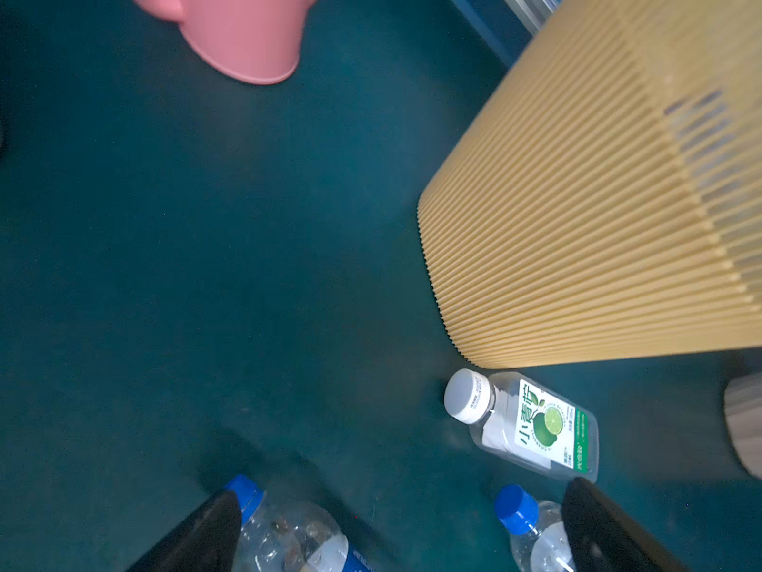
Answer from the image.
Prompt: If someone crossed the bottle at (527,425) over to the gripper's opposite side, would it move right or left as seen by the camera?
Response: Left.

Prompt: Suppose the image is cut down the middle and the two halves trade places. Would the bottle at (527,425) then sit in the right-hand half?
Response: No.

